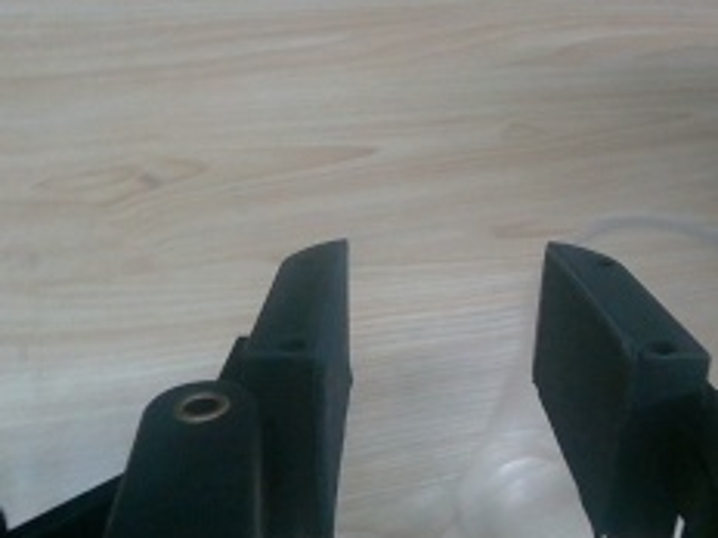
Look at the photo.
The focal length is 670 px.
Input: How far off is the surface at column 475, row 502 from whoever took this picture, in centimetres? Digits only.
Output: 20.2
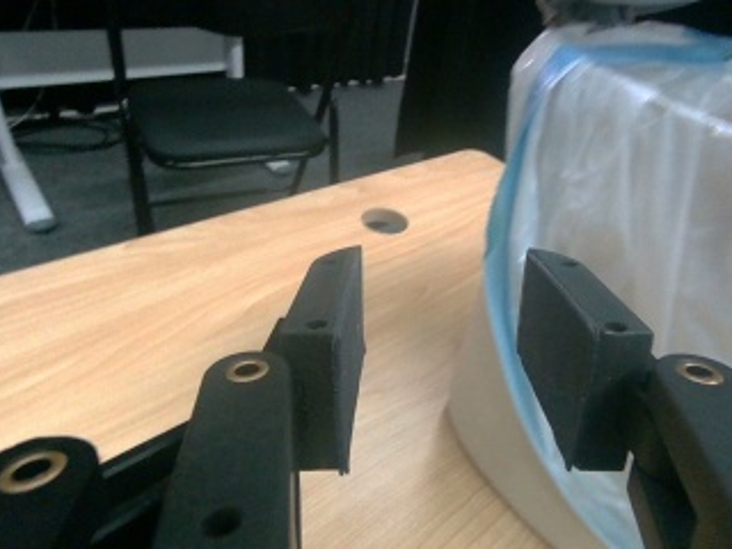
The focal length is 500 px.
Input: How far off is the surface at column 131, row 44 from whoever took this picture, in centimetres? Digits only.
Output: 167.2
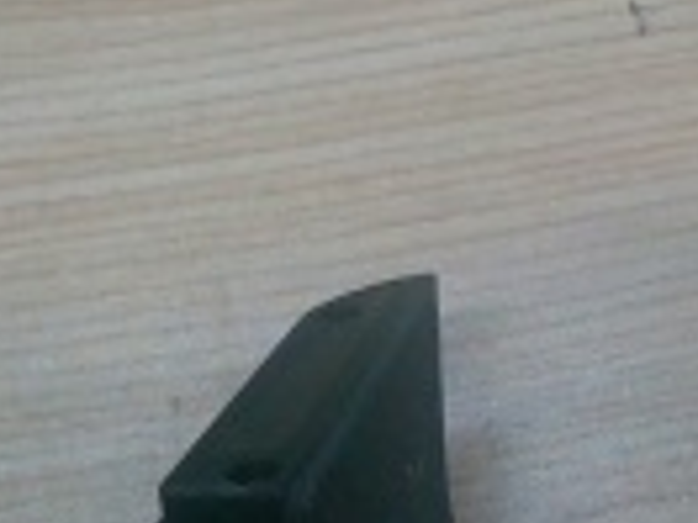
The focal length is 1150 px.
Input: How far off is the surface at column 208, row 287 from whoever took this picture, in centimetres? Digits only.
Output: 12.8
